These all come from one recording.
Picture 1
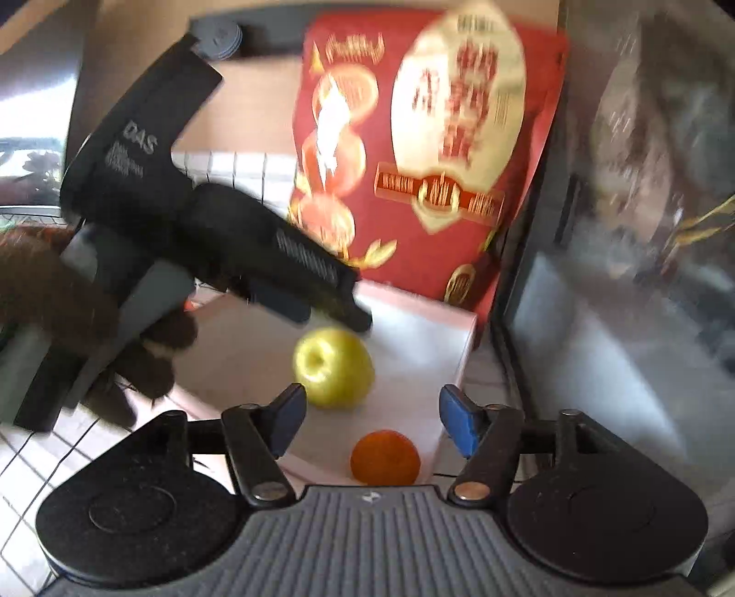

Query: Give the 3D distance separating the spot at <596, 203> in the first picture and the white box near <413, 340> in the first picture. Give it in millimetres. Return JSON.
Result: {"result_mm": 238}
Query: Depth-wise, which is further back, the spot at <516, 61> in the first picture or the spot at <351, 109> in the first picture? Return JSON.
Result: {"result": "spot at <351, 109> in the first picture"}
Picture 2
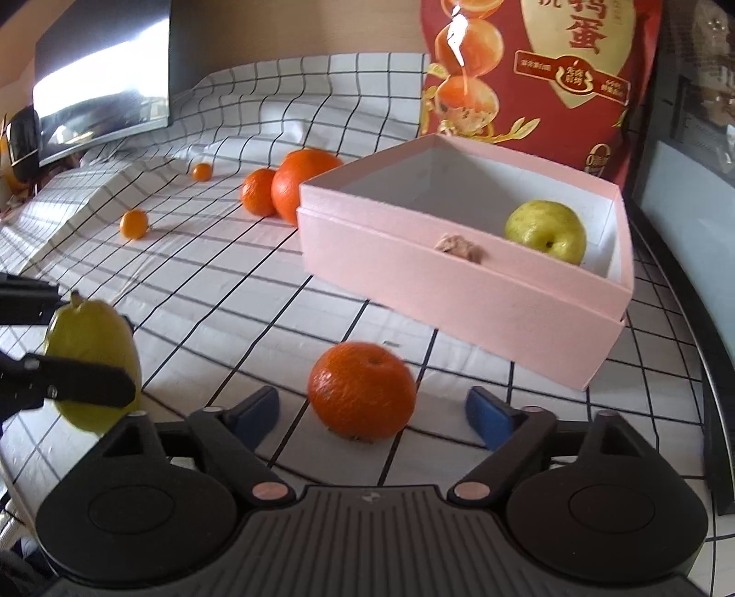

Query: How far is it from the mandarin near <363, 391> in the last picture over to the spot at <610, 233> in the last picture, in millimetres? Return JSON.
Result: {"result_mm": 253}
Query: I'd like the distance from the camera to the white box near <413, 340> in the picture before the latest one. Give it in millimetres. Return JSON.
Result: {"result_mm": 324}
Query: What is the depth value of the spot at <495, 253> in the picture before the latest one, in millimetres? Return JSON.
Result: {"result_mm": 310}
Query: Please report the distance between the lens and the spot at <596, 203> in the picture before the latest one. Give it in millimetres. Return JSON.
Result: {"result_mm": 282}
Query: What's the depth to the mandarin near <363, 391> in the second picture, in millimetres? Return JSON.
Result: {"result_mm": 128}
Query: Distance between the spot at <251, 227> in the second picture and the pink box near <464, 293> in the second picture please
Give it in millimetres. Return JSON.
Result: {"result_mm": 220}
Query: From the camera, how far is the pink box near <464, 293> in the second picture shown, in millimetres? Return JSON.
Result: {"result_mm": 179}
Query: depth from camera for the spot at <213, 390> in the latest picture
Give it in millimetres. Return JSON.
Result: {"result_mm": 167}
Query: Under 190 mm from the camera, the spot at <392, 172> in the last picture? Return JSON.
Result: {"result": false}
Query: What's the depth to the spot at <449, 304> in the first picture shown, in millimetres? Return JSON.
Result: {"result_mm": 333}
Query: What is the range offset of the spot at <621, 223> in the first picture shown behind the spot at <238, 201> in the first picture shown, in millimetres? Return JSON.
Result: {"result_mm": 124}
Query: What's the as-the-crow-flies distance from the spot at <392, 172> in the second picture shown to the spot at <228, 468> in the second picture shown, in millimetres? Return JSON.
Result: {"result_mm": 271}
